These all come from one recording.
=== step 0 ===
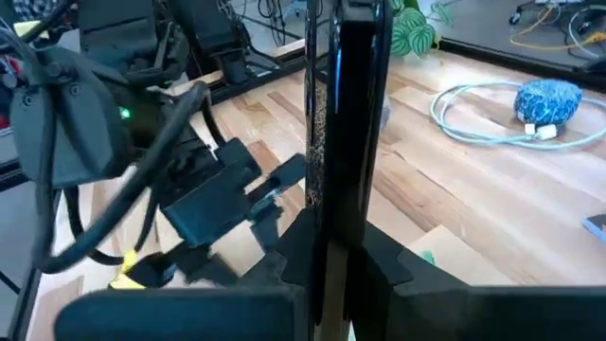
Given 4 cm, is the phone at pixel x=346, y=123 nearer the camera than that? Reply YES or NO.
NO
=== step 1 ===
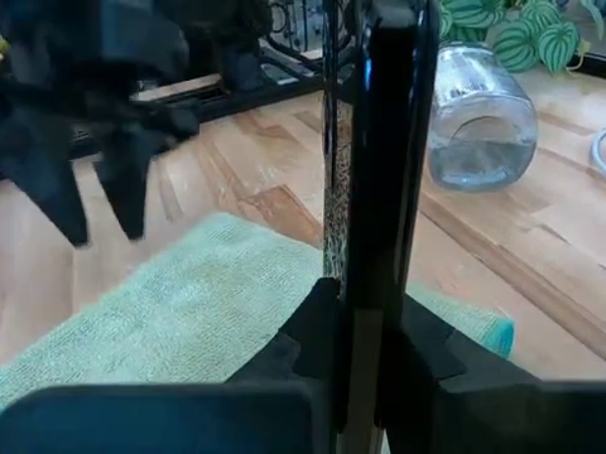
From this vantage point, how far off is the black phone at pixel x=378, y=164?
6.3 cm
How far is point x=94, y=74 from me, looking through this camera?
26.4 cm
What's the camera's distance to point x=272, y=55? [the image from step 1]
52.6 cm
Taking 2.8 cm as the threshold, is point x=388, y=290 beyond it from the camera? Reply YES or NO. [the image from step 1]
YES
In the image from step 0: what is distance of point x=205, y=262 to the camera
24.7 cm
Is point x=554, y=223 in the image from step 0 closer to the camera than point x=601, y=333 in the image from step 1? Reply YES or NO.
NO
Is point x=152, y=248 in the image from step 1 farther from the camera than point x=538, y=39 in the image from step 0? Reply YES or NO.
NO
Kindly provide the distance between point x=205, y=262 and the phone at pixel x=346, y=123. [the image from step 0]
22.1 cm
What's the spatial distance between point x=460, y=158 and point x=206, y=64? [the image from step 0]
56.6 cm
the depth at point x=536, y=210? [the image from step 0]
29.9 cm
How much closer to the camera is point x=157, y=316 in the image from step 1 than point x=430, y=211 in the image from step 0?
5.9 cm
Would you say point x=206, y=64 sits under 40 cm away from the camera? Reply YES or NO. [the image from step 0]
NO
